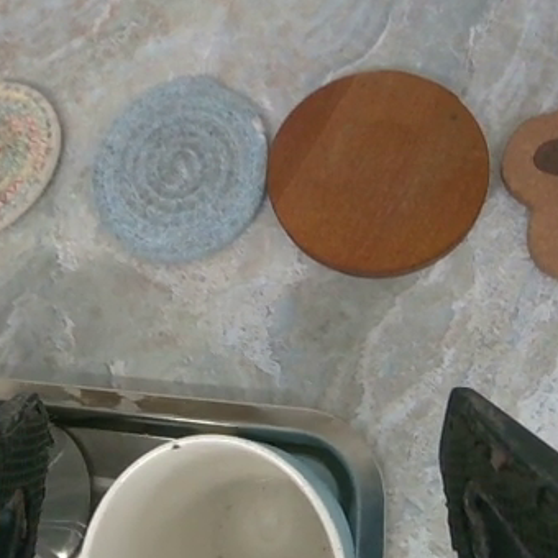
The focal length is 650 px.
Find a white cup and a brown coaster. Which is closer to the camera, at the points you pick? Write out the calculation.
White cup: pixel (209, 509), depth ~ 28.6 cm
Brown coaster: pixel (379, 161), depth ~ 32.1 cm
Compare the depths: 28.6 < 32.1
Closer: white cup
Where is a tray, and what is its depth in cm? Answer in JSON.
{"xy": [117, 424], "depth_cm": 31.4}
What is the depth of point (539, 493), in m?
0.065
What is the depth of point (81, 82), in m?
0.401
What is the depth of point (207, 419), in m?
0.297
